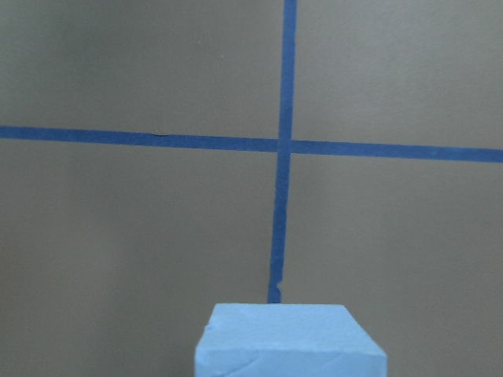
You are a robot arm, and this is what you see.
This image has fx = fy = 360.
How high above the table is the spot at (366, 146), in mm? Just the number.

0

